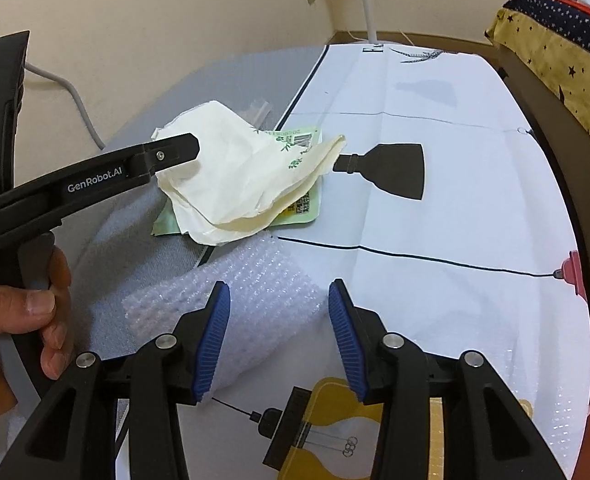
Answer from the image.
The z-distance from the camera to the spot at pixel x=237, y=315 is 13.6 cm.
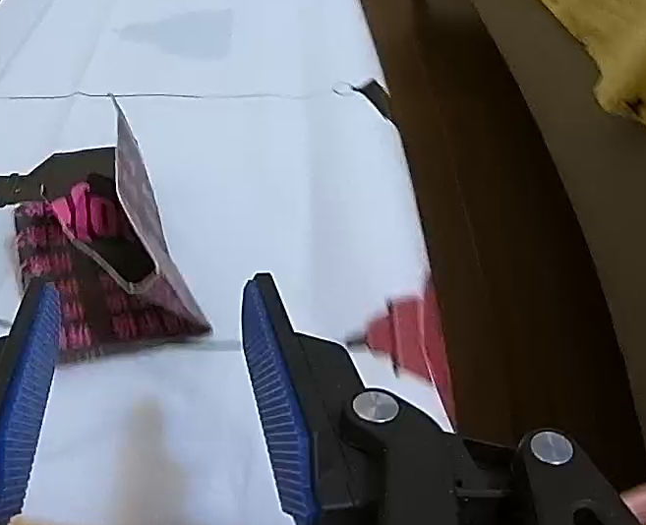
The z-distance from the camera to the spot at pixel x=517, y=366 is 62.6 cm.
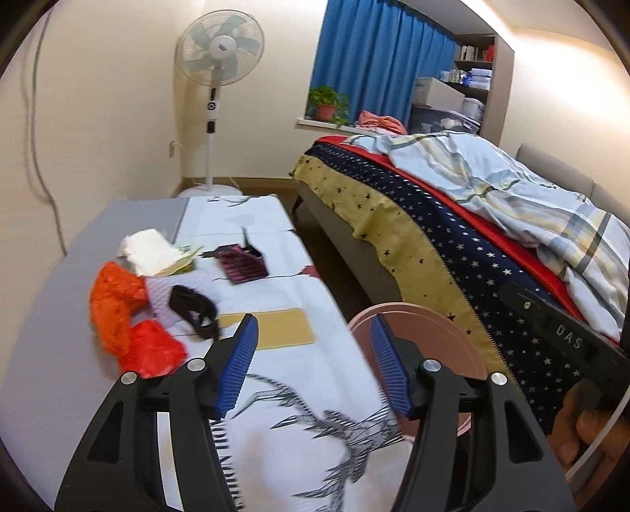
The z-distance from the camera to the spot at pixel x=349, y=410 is 19.8 cm.
